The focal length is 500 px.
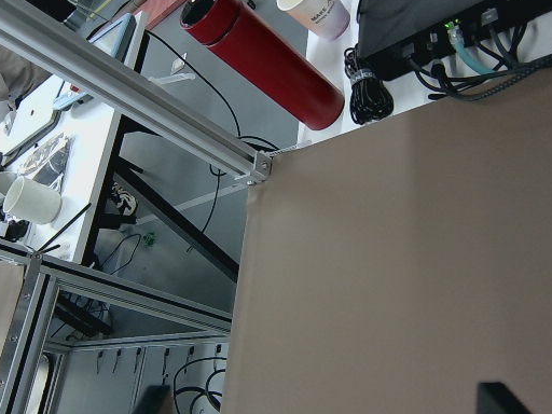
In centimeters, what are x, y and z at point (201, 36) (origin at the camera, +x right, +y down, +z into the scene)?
(-8.2, -18.7, 55.2)

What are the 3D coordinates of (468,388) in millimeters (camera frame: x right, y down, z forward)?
(139, 131, 359)

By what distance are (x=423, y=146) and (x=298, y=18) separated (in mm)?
320

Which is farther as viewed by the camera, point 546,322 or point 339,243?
point 339,243

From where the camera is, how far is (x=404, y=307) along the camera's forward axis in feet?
1.370

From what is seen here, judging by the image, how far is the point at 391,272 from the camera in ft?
1.443

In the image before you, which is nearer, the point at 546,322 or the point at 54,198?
the point at 546,322

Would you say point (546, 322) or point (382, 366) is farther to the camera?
point (382, 366)

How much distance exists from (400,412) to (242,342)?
202 millimetres

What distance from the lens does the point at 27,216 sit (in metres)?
1.100

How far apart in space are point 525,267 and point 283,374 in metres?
0.241

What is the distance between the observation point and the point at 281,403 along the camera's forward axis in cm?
46.5

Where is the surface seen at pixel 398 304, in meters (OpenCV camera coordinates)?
(0.104, 0.083, 0.423)

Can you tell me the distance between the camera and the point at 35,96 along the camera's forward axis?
4.985 ft

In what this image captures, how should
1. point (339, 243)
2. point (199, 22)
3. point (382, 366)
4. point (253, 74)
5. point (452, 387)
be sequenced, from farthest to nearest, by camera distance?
point (253, 74), point (199, 22), point (339, 243), point (382, 366), point (452, 387)

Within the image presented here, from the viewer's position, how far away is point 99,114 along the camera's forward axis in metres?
1.181

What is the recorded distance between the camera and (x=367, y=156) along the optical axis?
0.515 m

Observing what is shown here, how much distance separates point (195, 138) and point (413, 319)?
28.7 centimetres

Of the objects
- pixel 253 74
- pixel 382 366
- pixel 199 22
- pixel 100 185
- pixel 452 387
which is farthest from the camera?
pixel 100 185

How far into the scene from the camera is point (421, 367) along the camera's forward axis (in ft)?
1.275

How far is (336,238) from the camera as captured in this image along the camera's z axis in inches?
19.69

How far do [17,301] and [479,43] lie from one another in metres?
0.789

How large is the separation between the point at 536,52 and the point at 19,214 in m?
1.030
